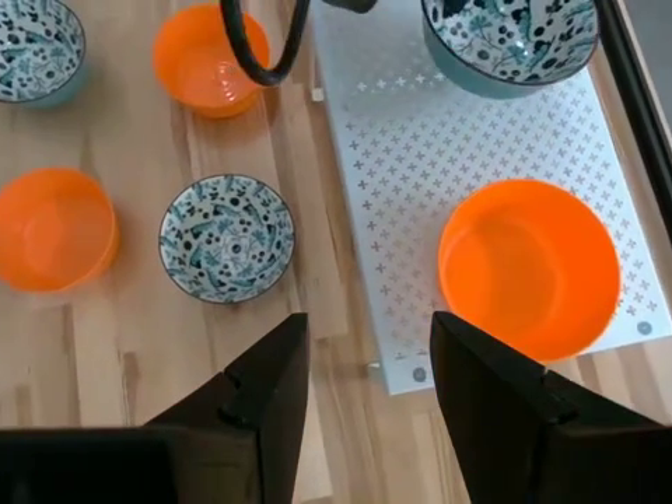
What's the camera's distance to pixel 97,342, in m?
Approx. 0.440 meters
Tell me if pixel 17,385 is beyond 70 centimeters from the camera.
Nope
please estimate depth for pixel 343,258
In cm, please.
Approx. 47.1 centimeters
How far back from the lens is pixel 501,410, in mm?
Approx. 71 millimeters
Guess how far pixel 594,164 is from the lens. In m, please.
Approx. 0.359 meters
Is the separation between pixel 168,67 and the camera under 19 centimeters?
Nope
